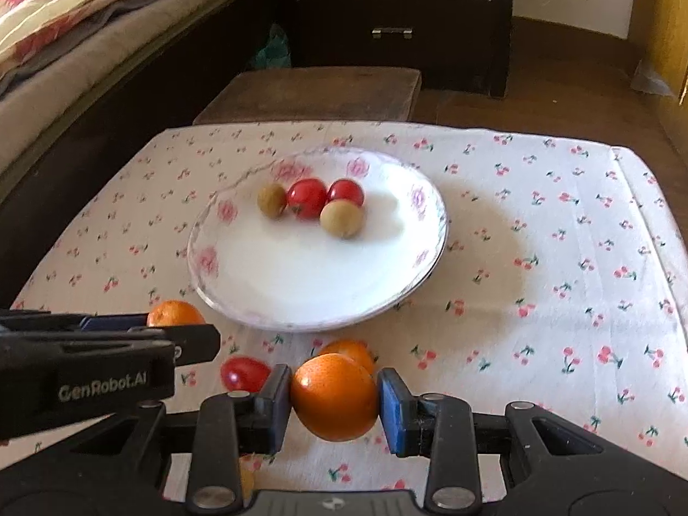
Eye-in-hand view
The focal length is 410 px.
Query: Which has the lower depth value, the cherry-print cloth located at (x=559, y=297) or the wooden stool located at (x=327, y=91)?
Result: The cherry-print cloth.
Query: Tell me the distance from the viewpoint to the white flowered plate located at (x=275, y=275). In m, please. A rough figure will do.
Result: Estimated at 0.30 m.
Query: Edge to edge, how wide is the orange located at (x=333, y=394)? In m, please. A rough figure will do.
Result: It's about 0.03 m across.
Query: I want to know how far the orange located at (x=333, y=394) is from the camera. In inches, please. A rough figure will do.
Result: It's 5 in away.
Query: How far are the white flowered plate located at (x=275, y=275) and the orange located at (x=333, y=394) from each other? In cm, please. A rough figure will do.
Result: ~18 cm
